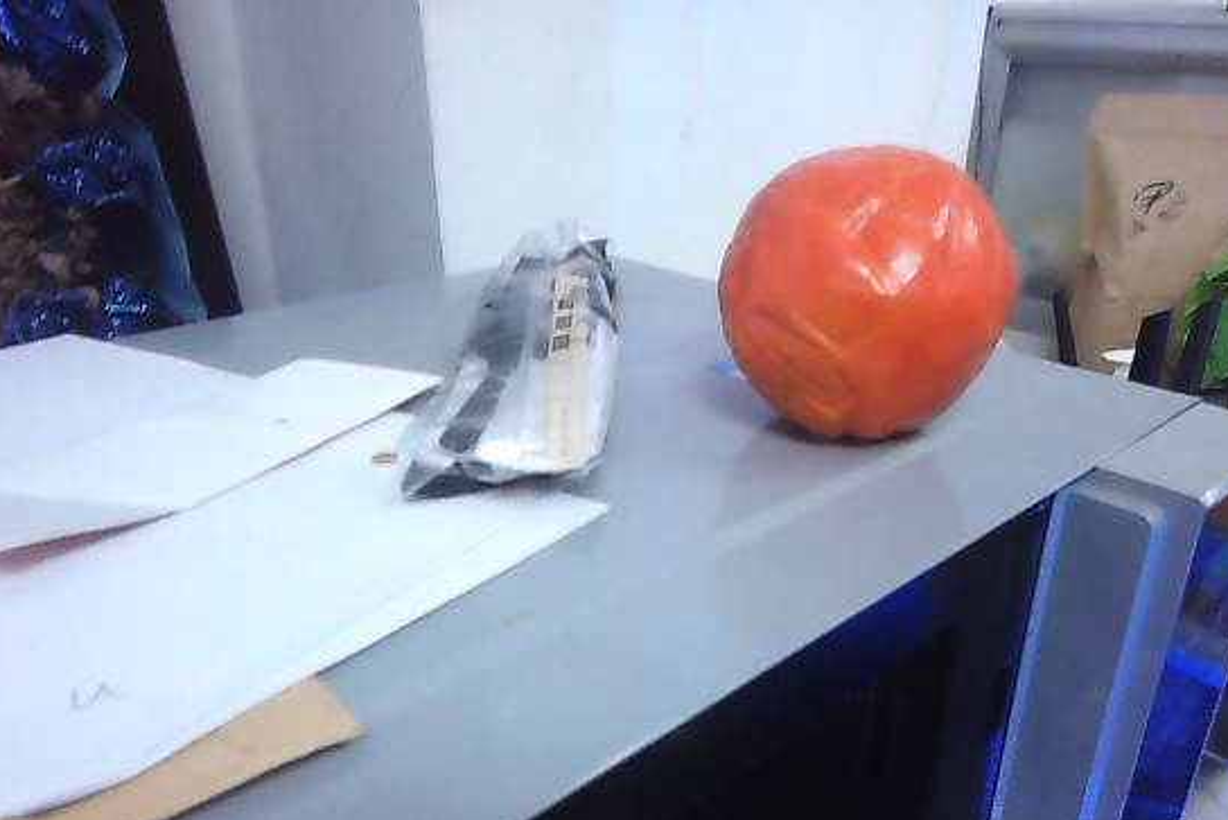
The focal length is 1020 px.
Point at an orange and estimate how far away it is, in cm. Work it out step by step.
Pixel: (872, 290)
Edges: (753, 388), (979, 187)
Size in the image = sqrt((979 - 753)^2 + (388 - 187)^2) = 302 px
Physical size ≈ 7.3 cm
Depth = focal length * physical size / size in the image = 1020 * 7.3 / 302 = 24.7 cm
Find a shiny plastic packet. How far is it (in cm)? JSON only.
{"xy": [513, 360], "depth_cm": 30.1}
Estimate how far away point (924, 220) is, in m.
0.243
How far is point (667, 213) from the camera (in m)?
0.680
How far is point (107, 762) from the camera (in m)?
0.155
